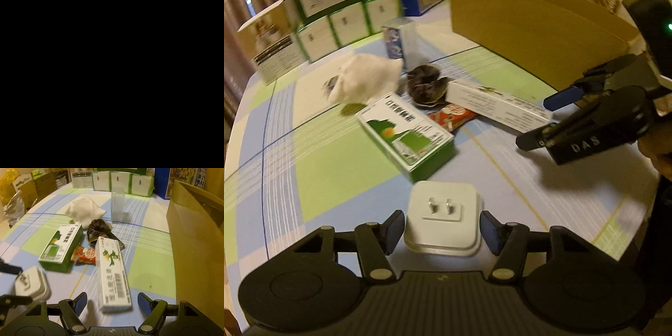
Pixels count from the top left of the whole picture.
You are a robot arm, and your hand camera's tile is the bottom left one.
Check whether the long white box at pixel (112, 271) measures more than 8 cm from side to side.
no
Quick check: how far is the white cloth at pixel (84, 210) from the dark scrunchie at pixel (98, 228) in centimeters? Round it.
7 cm
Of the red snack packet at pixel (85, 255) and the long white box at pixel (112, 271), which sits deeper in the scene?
the red snack packet
